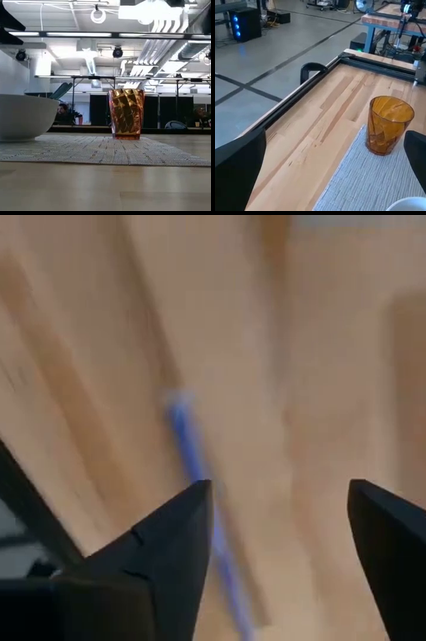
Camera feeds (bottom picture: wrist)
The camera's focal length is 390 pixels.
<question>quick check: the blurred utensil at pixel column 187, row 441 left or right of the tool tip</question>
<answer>In the photo, the blurred utensil at pixel column 187, row 441 is found to the left of the gripper.</answer>
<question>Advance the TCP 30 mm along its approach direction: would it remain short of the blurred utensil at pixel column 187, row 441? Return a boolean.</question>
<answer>True</answer>
